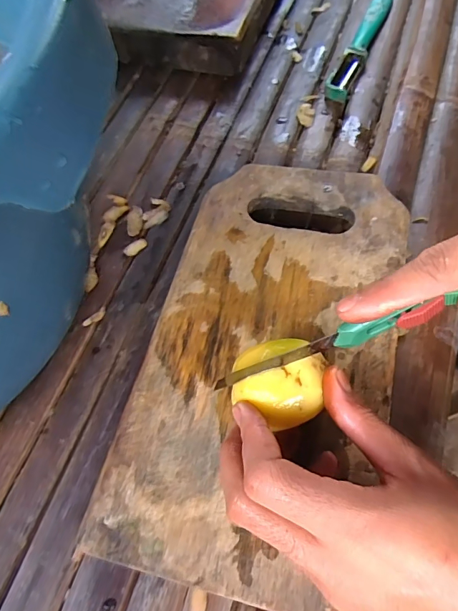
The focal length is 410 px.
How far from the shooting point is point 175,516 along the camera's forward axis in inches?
8.61

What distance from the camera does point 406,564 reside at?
14.2 centimetres

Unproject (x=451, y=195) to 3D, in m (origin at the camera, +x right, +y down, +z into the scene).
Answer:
(0.175, -0.086, 0.314)

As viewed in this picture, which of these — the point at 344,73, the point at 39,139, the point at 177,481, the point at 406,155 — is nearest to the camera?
the point at 39,139

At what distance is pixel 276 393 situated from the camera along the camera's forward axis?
19.9cm

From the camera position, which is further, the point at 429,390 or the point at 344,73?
the point at 344,73

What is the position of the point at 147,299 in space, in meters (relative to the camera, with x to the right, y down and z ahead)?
(-0.059, -0.004, 0.303)

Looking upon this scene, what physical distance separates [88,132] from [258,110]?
0.261m

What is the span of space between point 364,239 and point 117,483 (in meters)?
0.220

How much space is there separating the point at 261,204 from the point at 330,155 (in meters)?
0.087

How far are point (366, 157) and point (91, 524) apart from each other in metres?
0.334

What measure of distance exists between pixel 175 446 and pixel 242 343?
2.92 inches

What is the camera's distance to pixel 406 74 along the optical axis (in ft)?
1.202

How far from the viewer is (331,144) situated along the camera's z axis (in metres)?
0.357

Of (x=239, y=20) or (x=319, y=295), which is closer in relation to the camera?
(x=319, y=295)

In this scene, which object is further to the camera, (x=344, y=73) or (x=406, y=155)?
(x=344, y=73)

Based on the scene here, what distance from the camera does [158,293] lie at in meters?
0.301

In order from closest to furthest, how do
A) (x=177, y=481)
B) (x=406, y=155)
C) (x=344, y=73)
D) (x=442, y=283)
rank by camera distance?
(x=442, y=283), (x=177, y=481), (x=406, y=155), (x=344, y=73)

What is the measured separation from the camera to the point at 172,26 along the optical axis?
0.399 m

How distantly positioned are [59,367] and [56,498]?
8.4 centimetres

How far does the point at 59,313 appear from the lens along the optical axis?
0.291m

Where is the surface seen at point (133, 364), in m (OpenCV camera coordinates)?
(-0.064, 0.040, 0.278)

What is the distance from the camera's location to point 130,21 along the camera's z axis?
1.322ft
